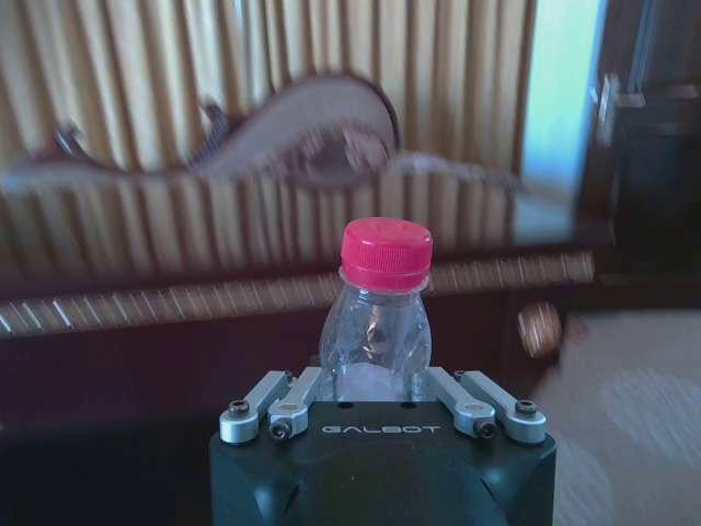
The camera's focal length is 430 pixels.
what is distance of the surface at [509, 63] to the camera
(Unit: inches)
roughly 86.1 in
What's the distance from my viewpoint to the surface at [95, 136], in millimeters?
roughly 2166 mm
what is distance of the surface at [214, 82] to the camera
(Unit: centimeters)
roughly 211.1 cm
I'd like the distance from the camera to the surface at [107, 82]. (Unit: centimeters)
roughly 208.2 cm
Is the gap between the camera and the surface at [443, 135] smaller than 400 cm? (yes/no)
yes
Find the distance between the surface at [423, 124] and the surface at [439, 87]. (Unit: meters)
roughly 0.203 m
